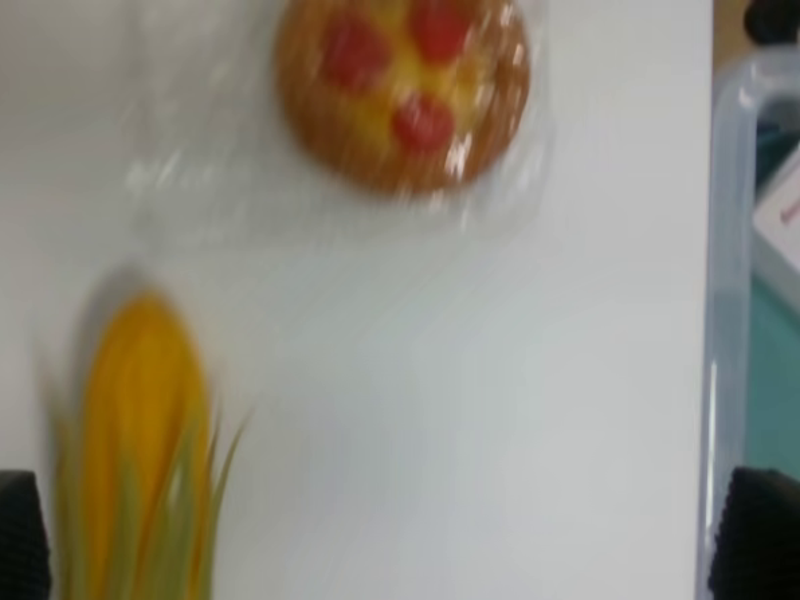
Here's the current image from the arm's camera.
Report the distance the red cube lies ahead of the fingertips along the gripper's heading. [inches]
Red cube not visible
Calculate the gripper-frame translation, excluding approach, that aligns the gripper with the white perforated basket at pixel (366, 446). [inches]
White perforated basket not visible
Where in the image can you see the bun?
(404, 83)
